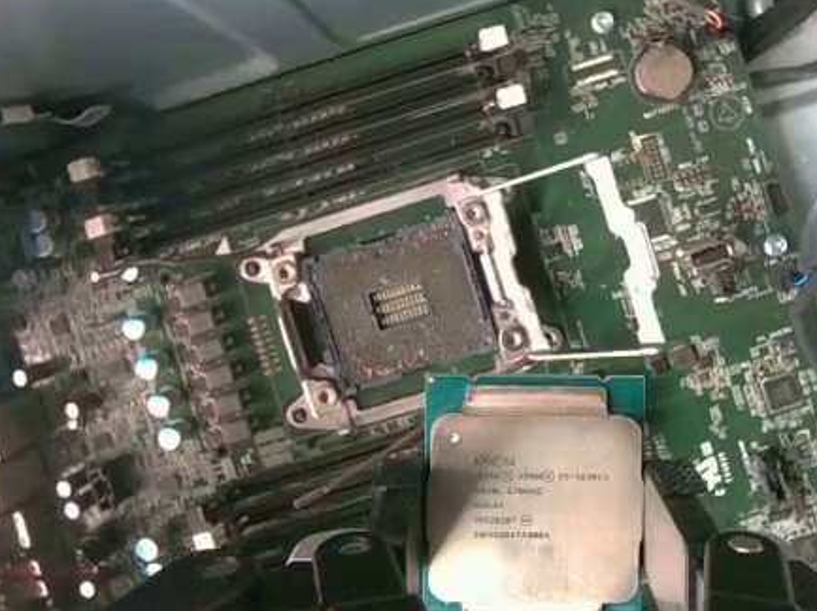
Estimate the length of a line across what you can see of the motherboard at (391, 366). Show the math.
True span: about 28.7 cm
Edge pixels: (37, 467), (796, 251)
Span in pixels = sqrt((796 - 37)^2 + (467 - 251)^2) = 789 px
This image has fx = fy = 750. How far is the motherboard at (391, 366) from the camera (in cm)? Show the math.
Distance = focal length * true span / span in pixels = 750 * 28.7 / 789 = 27.3 cm
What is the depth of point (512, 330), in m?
0.262
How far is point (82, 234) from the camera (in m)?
0.272
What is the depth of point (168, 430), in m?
0.264
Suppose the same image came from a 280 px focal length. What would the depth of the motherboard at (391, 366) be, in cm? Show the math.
Distance = focal length * true span / span in pixels = 280 * 28.7 / 789 = 10.2 cm
